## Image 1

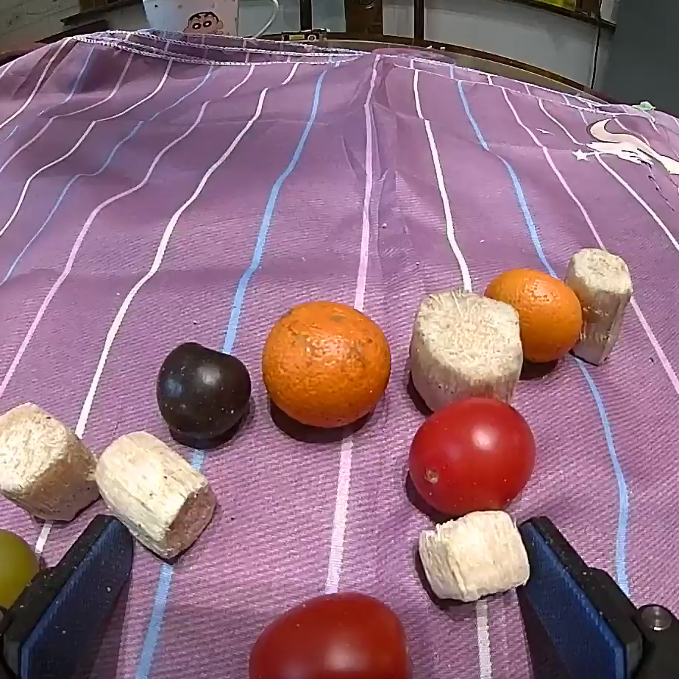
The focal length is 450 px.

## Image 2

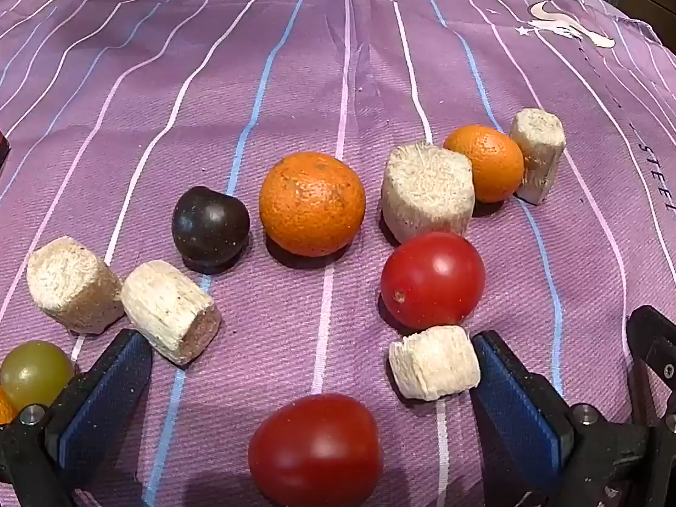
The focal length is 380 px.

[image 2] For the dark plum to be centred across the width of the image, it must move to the right.
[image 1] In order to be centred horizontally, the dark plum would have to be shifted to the right.
